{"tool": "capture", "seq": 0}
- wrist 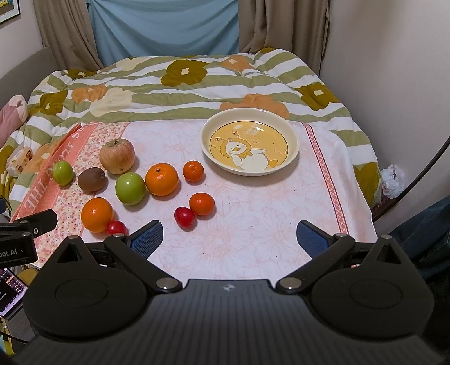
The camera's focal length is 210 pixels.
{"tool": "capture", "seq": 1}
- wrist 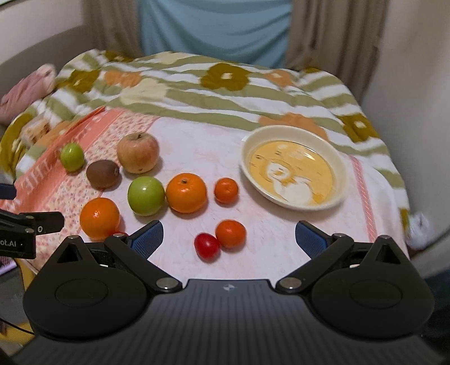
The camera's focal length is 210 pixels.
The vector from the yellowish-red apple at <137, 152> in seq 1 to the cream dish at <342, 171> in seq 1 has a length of 35.0 centimeters.
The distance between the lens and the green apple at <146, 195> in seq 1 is 25.9 centimeters.
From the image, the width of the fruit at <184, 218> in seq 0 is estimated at 3.7 centimeters.
